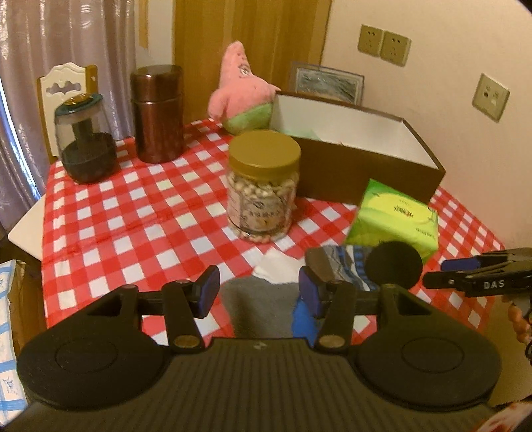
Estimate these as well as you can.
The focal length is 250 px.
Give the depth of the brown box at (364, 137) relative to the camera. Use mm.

591 mm

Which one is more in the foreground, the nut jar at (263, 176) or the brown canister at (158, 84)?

the nut jar

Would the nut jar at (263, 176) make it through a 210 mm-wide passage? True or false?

true

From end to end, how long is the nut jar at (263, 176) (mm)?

160 mm

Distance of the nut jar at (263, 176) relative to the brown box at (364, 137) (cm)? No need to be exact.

44 cm

